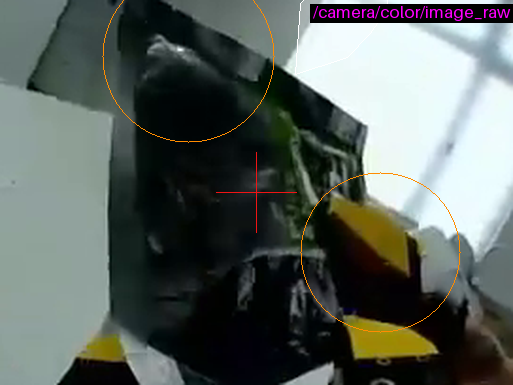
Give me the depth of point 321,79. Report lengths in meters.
The depth is 2.59 m.
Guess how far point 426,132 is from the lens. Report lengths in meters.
It's about 2.34 m away.
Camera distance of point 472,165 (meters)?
Somewhere near 2.23 m.
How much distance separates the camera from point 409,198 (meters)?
Maybe 2.38 m.
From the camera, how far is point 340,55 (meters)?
Around 2.54 m.
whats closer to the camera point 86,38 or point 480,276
Point 480,276 is the nearer one.
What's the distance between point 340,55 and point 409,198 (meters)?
My estimate is 1.05 m.
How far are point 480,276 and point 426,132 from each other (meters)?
That's roughly 0.97 m.
